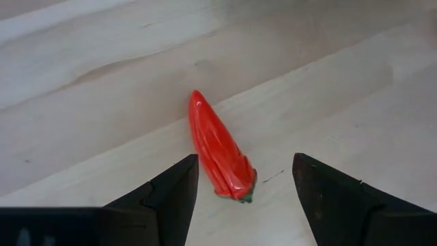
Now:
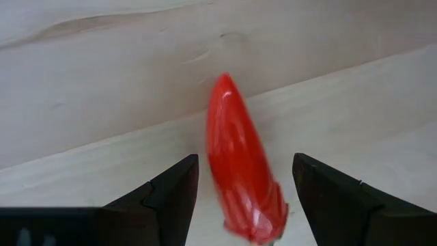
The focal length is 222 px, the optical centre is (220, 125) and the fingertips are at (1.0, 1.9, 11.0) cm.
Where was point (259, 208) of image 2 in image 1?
[234, 175]
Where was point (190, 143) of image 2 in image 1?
[181, 140]
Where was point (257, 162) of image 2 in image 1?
[228, 146]
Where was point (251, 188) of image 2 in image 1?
[227, 163]
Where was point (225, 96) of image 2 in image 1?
[197, 105]
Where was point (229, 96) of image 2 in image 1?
[200, 104]
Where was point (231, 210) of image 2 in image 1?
[217, 180]
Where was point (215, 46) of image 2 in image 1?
[191, 72]
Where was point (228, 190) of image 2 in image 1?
[213, 168]
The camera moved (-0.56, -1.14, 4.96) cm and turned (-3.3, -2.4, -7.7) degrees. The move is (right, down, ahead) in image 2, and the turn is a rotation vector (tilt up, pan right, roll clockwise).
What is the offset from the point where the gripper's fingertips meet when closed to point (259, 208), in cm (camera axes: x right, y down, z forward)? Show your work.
In image 1: (234, 175)
Lens distortion: small
Without the rotation = (234, 175) rotated by (3.3, 2.4, 7.7) degrees = (237, 164)
Shift in y = 164 − 208 = -44 px
Pixels from centre = 164 − 125 = 39 px
Depth = (focal length × move down − pixels from centre × move ahead) ÷ shift = (222 × (-1.14) − 39 × 4.96) ÷ (-44) = (-253.08 − 193.44) ÷ (-44) = -446.52 ÷ (-44) = 10.1 cm
Right of the camera = (x − centre x) × depth ÷ focal length = (259 − 220) × 10.1 ÷ 222 = 1.8 cm
Down from the camera = (y − centre y) × depth ÷ focal length = (208 − 125) × 10.1 ÷ 222 = 3.8 cm
Offset = (right, down, depth) − fingertips = (1.8, 3.8, 10.1) − (1.0, 1.9, 11.0) = (0.8, 1.9, -0.9) cm
Is that point where the fingertips would close? maybe
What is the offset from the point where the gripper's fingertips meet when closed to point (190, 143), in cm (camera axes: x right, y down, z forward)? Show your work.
In image 1: (181, 140)
Lens distortion: small
Without the rotation = (181, 140) rotated by (3.3, 2.4, 7.7) degrees = (190, 122)
Shift in y = 122 − 143 = -21 px
Pixels from centre = 122 − 125 = -3 px
Depth = (focal length × move down − pixels from centre × move ahead) ÷ shift = (222 × (-1.14) − (-3) × 4.96) ÷ (-21) = (-253.08 − (-14.88)) ÷ (-21) = -238.2 ÷ (-21) = 11.3 cm
Right of the camera = (x − centre x) × depth ÷ focal length = (190 − 220) × 11.3 ÷ 222 = -1.5 cm
Down from the camera = (y − centre y) × depth ÷ focal length = (143 − 125) × 11.3 ÷ 222 = 0.9 cm
Offset = (right, down, depth) − fingertips = (-1.5, 0.9, 11.3) − (1.0, 1.9, 11.0) = (-2.5, -1.0, 0.3) cm
Is that point where the fingertips would close? maybe
